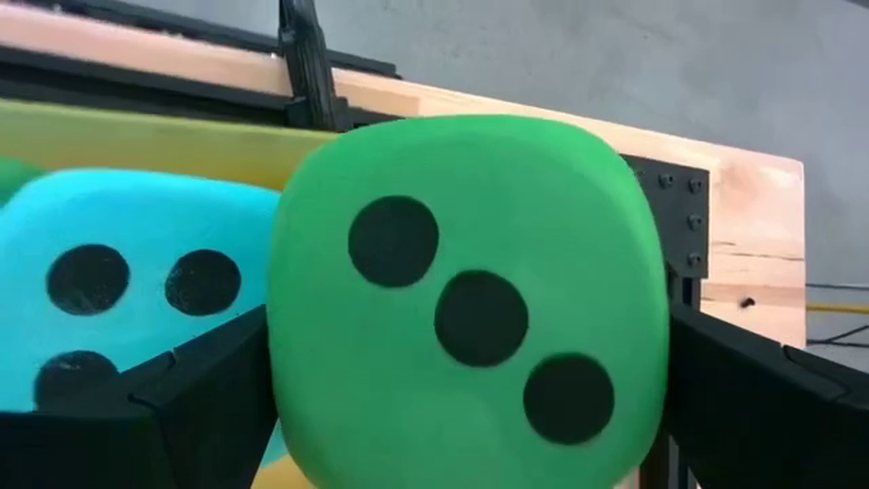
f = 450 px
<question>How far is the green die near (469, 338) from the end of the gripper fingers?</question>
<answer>0.030 m</answer>
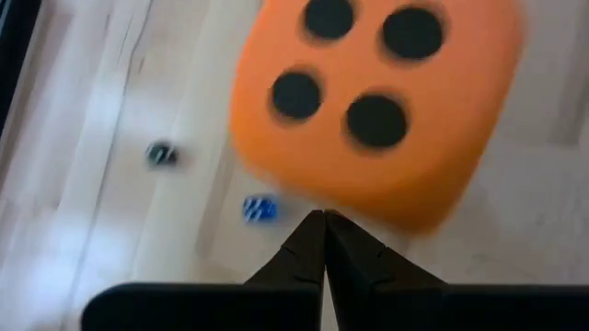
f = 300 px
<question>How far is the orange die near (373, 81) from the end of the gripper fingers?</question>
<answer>0.053 m</answer>
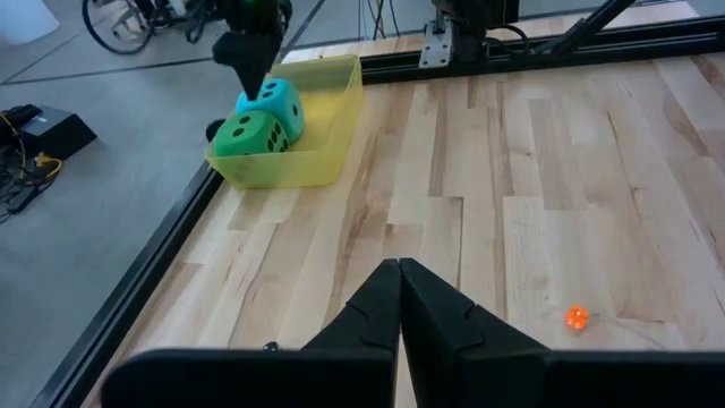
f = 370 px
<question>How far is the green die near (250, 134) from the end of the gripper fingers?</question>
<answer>0.422 m</answer>
